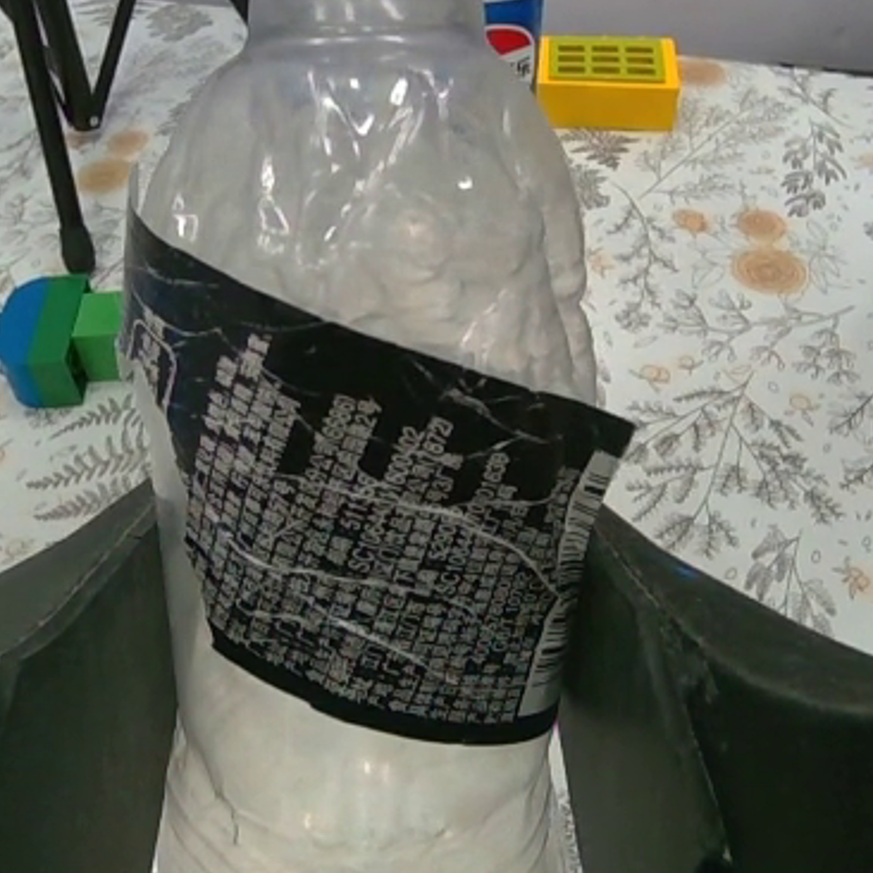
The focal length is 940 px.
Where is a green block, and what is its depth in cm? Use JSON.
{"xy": [96, 332], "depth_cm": 44.9}
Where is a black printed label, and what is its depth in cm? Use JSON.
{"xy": [392, 506], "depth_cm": 9.3}
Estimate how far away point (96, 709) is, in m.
0.094
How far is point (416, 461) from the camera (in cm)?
9.1
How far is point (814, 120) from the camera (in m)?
0.606
